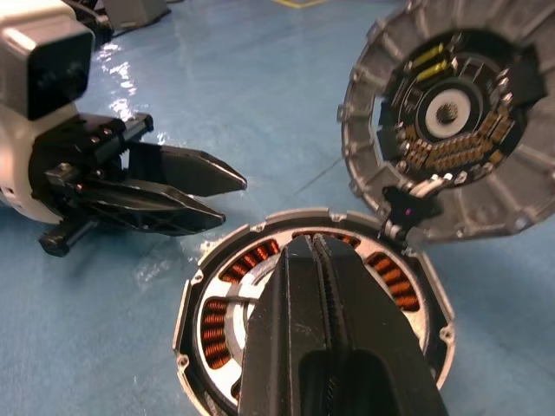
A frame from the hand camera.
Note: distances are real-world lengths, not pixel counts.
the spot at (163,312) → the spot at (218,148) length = 15 cm
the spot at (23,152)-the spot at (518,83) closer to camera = the spot at (518,83)
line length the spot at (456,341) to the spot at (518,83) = 10 cm
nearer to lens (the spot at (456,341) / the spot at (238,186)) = the spot at (456,341)
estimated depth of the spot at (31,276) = 21 cm
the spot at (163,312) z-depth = 17 cm
